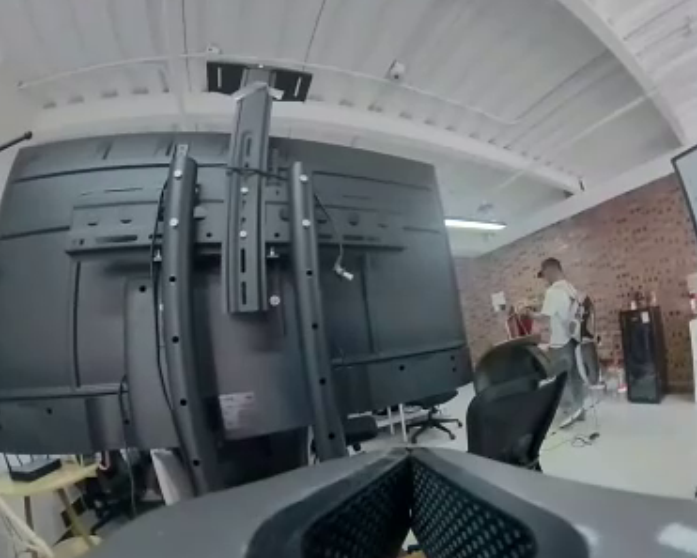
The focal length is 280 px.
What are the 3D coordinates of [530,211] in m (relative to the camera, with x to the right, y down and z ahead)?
(2.512, -1.035, 3.439)

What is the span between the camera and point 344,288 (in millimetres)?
611

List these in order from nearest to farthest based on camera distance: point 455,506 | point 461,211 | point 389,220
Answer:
point 455,506
point 389,220
point 461,211

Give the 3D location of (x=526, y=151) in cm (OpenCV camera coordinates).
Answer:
(170.2, -134.3, 236.6)

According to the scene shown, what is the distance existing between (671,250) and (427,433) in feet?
10.164

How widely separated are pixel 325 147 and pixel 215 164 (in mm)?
292

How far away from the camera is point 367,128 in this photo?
198.9cm

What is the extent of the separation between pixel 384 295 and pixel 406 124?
1.960 metres

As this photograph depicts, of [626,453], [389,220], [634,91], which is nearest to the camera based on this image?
[389,220]

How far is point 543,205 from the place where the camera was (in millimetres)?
3241

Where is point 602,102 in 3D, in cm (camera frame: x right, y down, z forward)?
(194.7, -155.8, 156.3)

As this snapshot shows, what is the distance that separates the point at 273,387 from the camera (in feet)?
1.574

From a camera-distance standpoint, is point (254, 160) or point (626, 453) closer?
point (254, 160)

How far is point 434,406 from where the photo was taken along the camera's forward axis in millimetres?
2459

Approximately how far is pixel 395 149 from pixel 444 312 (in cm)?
213.9

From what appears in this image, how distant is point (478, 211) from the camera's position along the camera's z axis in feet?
11.025

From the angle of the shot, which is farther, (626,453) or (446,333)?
(626,453)

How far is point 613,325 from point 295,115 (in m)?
3.587

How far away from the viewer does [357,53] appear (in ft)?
5.071

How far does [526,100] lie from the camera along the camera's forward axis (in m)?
1.771

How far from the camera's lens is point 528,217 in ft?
11.028

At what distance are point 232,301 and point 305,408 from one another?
222 millimetres

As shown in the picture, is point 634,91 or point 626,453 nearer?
point 626,453
